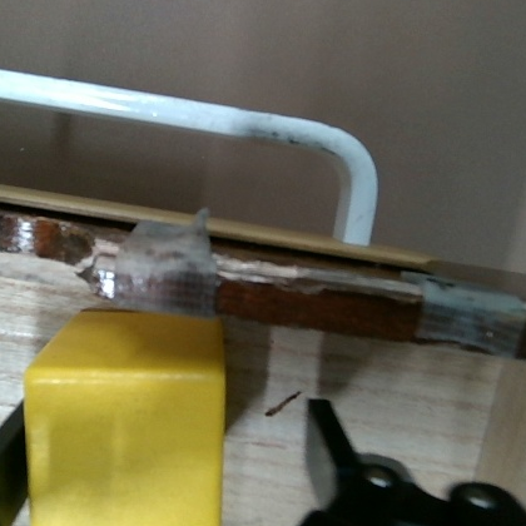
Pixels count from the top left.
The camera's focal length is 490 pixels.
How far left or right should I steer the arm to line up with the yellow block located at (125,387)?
Left 1.1 centimeters.
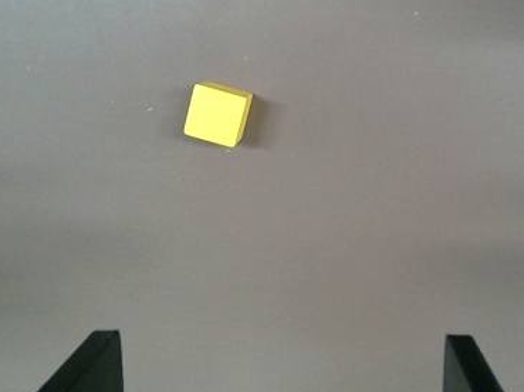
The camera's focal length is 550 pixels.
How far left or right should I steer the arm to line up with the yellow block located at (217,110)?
Left 8.5 centimeters.
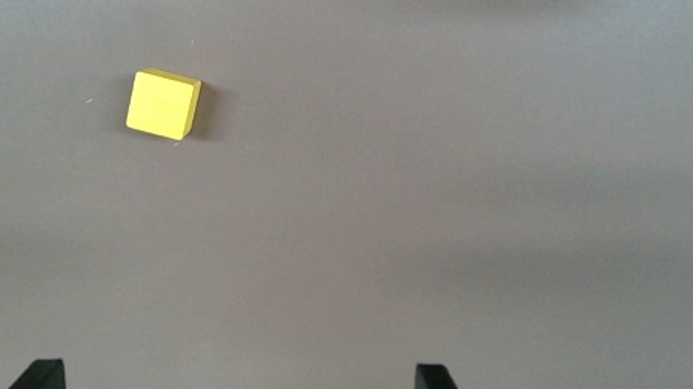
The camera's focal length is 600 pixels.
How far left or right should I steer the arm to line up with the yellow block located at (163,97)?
Left 8.8 centimeters.
